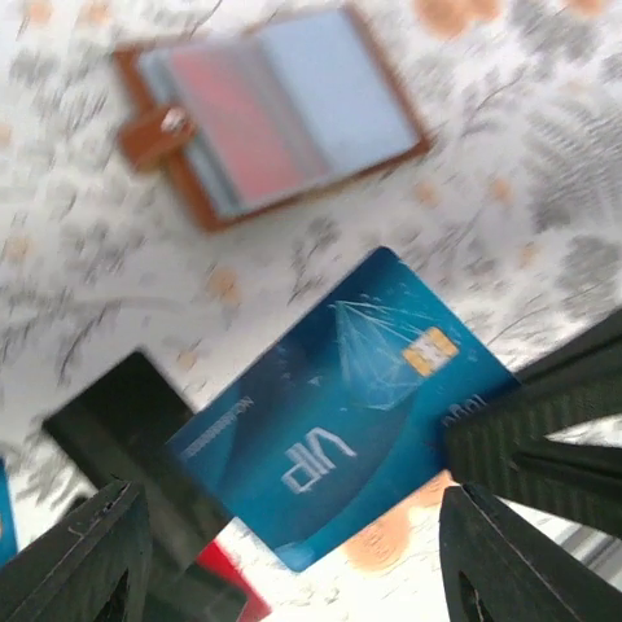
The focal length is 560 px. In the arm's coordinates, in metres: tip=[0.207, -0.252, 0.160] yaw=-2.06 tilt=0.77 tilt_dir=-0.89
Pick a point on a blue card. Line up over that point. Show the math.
Blue card: at (310, 447)
Going straight down, the gripper lands at: (213, 492)
Gap right in the picture: about 0.021 m
Gap up in the picture: about 0.011 m
Picture right, in the arm's axes = (cos(yaw), sin(yaw)) = (cos(-2.06), sin(-2.06)) = (-0.470, -0.883)
Picture up, in the arm's axes = (-sin(yaw), cos(yaw)) = (0.883, -0.470)
Move = gap right * picture right + gap up * picture up = 0.021 * (-0.470, -0.883) + 0.011 * (0.883, -0.470) = (0.000, -0.024) m
New position = tip + move = (0.207, -0.252) + (0.000, -0.024) = (0.207, -0.276) m
Length of the move = sqrt(0.000^2 + (-0.024)^2) = 0.024 m
Lined up to begin with (within 0.02 m)? 0.024 >= 0.02, so no
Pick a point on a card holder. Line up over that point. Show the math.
Card holder: at (279, 143)
Going straight down, the gripper lands at: (213, 492)
Gap right in the picture: about 0.047 m
Gap up in the picture: about 0.165 m
Picture right, in the arm's axes = (cos(yaw), sin(yaw)) = (cos(-2.06), sin(-2.06)) = (-0.470, -0.883)
Picture up, in the arm's axes = (-sin(yaw), cos(yaw)) = (0.883, -0.470)
Move = gap right * picture right + gap up * picture up = 0.047 * (-0.470, -0.883) + 0.165 * (0.883, -0.470) = (0.124, -0.119) m
New position = tip + move = (0.207, -0.252) + (0.124, -0.119) = (0.331, -0.371) m
Length of the move = sqrt(0.124^2 + (-0.119)^2) = 0.172 m
Lined up to begin with (within 0.02 m)? 0.172 >= 0.02, so no
